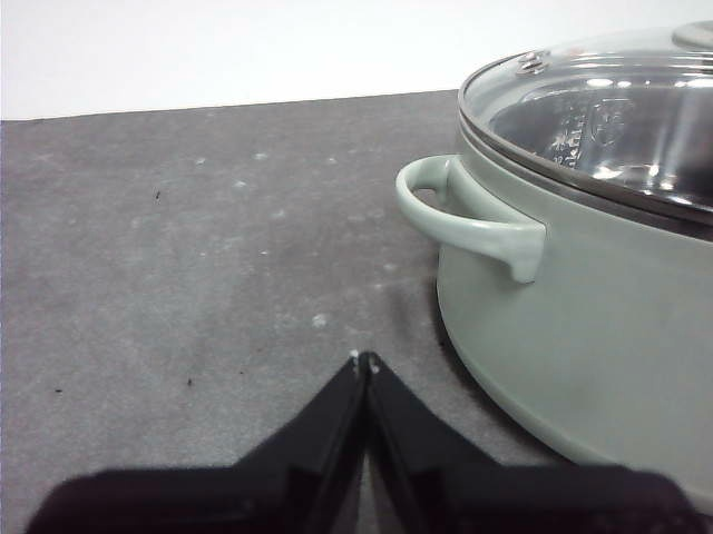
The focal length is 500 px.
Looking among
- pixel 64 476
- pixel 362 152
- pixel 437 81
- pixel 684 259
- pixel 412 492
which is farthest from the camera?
pixel 437 81

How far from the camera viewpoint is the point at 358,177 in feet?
1.675

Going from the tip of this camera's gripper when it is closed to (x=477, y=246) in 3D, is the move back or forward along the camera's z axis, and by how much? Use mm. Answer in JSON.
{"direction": "forward", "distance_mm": 49}

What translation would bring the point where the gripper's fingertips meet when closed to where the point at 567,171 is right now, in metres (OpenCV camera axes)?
(0.068, -0.059, 0.037)

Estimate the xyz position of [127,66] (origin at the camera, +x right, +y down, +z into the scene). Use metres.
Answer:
(-0.322, -0.275, 0.691)

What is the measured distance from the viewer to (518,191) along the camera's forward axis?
18.6 centimetres

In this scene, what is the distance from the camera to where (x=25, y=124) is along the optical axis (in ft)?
2.277

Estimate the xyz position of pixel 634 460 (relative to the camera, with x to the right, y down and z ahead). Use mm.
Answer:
(104, 75, 197)

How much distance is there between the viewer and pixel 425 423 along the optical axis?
0.092 m

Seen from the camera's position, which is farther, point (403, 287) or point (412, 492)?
point (403, 287)

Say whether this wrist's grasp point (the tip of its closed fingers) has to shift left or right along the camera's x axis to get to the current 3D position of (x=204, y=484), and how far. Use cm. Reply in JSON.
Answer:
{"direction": "left", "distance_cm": 1.7}

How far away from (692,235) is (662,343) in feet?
0.130

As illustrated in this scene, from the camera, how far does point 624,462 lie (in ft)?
0.655

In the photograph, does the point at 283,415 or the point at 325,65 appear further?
the point at 325,65

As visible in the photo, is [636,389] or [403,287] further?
[403,287]

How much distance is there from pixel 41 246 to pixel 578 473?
469 mm

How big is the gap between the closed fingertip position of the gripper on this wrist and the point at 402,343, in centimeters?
17.9

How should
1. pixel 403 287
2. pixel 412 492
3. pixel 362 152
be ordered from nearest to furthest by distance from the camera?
pixel 412 492 → pixel 403 287 → pixel 362 152

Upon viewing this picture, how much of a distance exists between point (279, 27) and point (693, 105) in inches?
21.33

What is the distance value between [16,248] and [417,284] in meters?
0.332

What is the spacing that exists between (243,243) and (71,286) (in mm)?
127

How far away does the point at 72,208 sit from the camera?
0.476 meters

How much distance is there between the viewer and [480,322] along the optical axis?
9.26 inches

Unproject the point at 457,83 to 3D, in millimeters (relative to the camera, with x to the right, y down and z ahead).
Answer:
(139, -277, 763)

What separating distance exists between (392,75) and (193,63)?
0.920 feet

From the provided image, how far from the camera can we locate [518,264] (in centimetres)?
18.9

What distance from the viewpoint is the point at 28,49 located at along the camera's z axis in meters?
0.665
